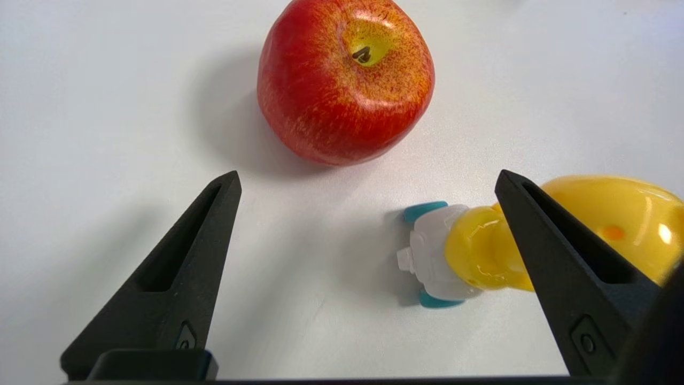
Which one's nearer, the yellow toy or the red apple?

red apple

